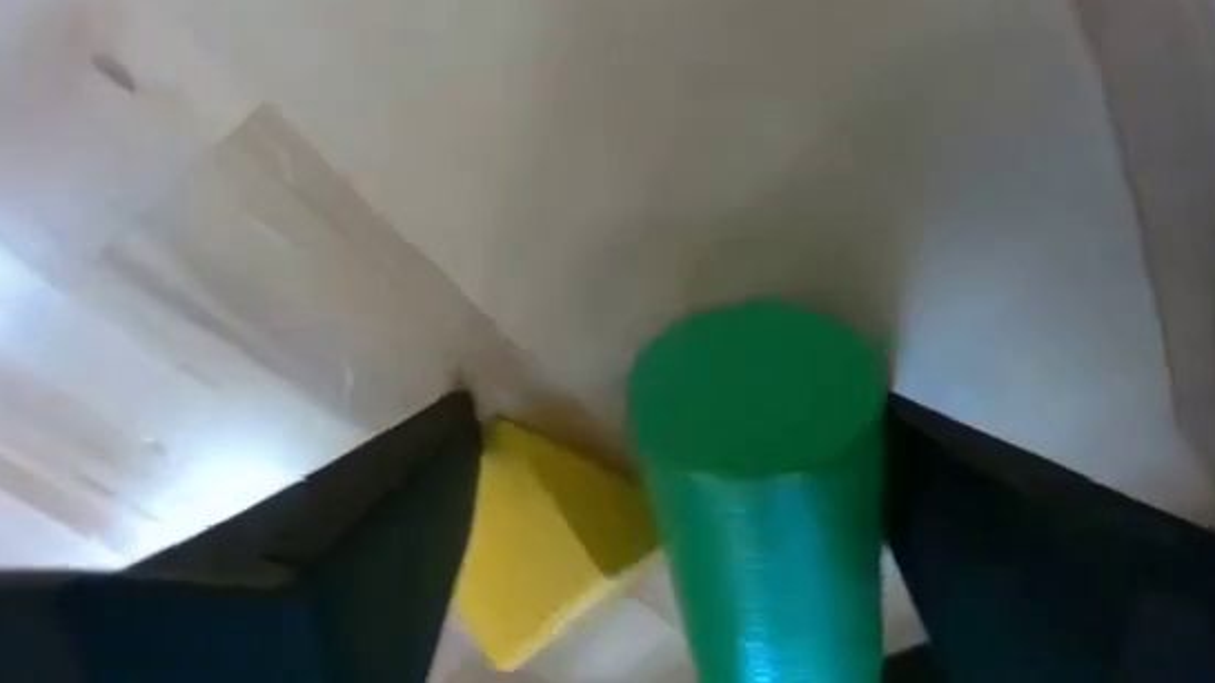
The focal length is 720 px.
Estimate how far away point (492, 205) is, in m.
0.086
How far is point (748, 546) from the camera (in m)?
0.081
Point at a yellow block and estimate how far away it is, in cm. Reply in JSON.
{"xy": [561, 535], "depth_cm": 10.1}
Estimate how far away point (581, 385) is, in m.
0.102
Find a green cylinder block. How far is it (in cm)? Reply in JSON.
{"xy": [759, 379], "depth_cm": 8.4}
